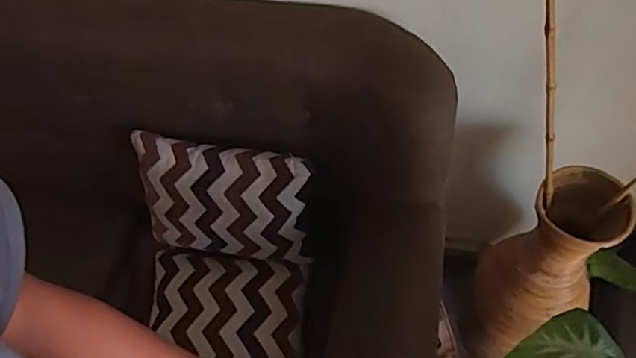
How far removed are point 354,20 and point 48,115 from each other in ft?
2.249

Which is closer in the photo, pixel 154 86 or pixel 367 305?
pixel 367 305

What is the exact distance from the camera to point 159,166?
1.033m

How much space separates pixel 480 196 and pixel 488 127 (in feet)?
0.777

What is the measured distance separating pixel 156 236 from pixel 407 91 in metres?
0.630

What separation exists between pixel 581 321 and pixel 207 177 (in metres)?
0.658

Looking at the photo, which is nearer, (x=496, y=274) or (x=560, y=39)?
(x=560, y=39)

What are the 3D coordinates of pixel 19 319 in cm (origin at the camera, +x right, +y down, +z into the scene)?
(-22.2, 10.5, 40.5)

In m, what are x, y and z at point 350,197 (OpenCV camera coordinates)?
(0.058, 0.033, 0.969)

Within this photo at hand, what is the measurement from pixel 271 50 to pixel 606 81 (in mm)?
544

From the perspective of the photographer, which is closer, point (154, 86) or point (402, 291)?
point (402, 291)

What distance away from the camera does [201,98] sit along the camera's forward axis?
103.1 cm

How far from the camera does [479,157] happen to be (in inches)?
46.20

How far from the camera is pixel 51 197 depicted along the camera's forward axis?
122.7cm

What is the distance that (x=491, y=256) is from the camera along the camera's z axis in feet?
3.879

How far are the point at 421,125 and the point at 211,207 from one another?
16.49 inches

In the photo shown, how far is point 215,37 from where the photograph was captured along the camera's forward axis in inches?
37.75

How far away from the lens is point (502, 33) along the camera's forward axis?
926 millimetres

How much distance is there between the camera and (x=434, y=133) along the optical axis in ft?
2.907

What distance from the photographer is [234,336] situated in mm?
1045

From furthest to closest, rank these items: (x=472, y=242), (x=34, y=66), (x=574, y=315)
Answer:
(x=472, y=242)
(x=34, y=66)
(x=574, y=315)

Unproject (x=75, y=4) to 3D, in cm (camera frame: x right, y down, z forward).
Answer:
(-45.2, -32.6, 101.4)

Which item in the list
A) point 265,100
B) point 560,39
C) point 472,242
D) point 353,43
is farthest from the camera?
point 472,242
